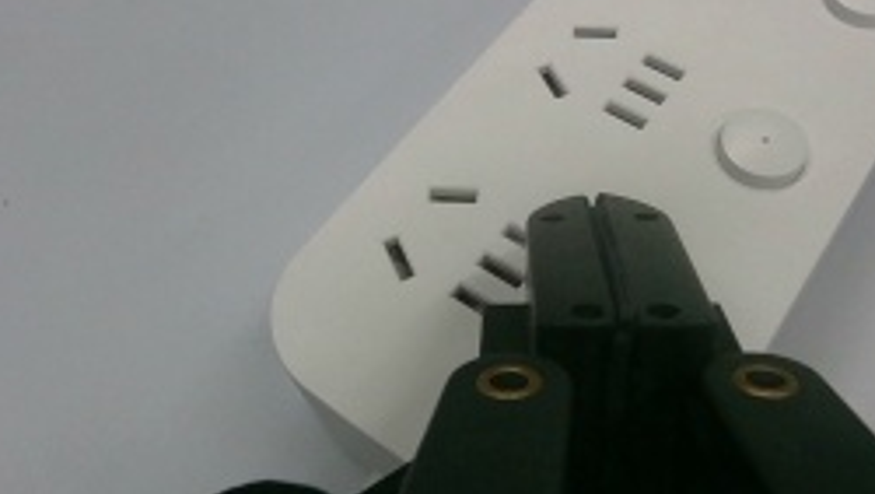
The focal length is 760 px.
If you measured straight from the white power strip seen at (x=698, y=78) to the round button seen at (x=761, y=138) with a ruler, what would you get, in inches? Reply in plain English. As the crow flies, the white power strip seen at (x=698, y=78) to the round button seen at (x=761, y=138) is 0.7 in.
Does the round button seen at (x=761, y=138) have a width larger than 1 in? No.
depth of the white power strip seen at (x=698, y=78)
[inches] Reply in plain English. The white power strip seen at (x=698, y=78) appears at a camera distance of 5.2 in.
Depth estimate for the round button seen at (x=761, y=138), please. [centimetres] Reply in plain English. Looking through the camera, the round button seen at (x=761, y=138) is about 12.3 cm away.
